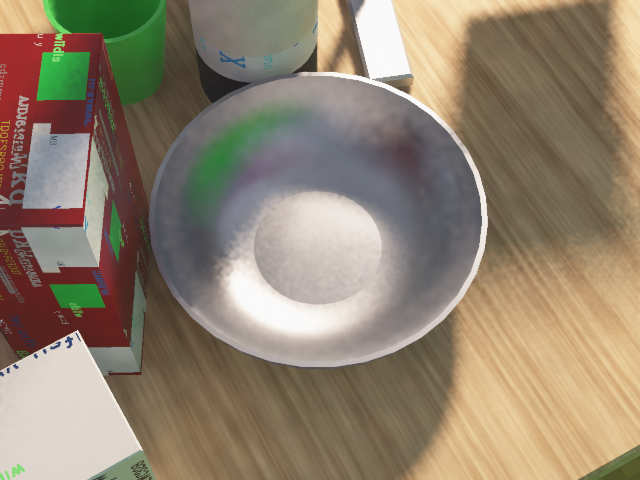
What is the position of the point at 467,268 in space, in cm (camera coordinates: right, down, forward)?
(8.0, 1.5, 57.6)

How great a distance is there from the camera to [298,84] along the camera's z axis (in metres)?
0.628

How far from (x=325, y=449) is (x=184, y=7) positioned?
31.7 centimetres

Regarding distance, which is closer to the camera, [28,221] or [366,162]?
[28,221]

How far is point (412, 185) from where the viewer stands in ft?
2.066

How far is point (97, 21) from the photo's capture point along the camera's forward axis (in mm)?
670

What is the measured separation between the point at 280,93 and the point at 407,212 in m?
0.103

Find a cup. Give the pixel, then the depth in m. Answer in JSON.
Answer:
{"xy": [127, 51], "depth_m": 0.615}

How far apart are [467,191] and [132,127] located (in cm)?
21.5

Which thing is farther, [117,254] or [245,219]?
[245,219]

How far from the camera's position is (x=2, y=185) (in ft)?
1.452

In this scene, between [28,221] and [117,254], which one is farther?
[117,254]

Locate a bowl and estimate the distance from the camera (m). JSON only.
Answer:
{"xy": [318, 220], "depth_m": 0.630}

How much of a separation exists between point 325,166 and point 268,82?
0.063 m

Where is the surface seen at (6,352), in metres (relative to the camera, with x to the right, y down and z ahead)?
(-0.175, 0.063, 0.593)

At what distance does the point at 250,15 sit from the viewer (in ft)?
1.896

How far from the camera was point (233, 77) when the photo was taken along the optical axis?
24.84 inches

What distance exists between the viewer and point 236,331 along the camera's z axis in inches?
22.68

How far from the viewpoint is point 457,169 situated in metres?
0.608
